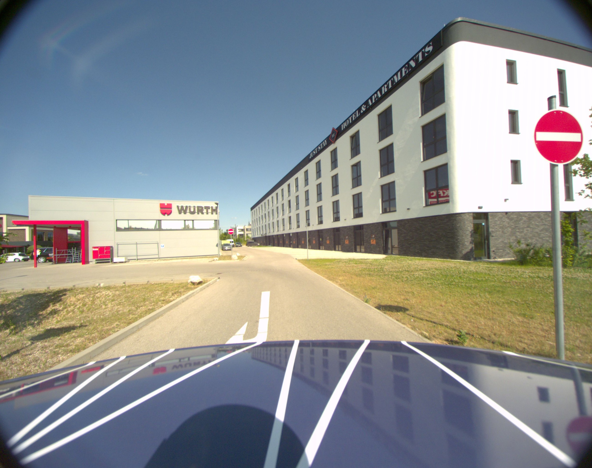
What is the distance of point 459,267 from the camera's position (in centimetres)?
1026

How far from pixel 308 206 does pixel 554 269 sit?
25963 millimetres

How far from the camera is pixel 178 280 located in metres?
10.9

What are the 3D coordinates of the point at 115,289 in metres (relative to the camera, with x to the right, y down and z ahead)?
(-8.34, 2.43, 9.57)

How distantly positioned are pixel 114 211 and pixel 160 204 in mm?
4277

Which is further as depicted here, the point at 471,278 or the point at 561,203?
the point at 561,203

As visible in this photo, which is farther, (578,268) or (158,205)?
(158,205)

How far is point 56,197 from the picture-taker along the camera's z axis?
20.1 meters

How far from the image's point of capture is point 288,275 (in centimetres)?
1090

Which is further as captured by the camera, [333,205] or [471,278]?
[333,205]

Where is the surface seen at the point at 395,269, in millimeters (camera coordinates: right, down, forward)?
(4701, 1612, 9975)

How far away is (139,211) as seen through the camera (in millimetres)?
22436

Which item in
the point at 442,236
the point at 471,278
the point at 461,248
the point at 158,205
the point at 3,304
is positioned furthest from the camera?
the point at 158,205

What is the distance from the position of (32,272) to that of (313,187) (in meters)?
29.5

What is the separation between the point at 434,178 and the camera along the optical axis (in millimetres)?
14210

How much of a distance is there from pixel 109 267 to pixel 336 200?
2322 centimetres

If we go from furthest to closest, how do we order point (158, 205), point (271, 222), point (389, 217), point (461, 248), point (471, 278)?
1. point (271, 222)
2. point (158, 205)
3. point (389, 217)
4. point (461, 248)
5. point (471, 278)

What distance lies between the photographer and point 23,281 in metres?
12.9

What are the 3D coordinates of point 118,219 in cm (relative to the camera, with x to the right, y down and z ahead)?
(-1869, -171, 2177)

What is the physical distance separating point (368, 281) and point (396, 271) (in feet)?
8.78

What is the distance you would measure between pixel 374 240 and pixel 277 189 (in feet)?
109

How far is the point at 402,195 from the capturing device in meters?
16.1

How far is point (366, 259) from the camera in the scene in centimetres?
1584
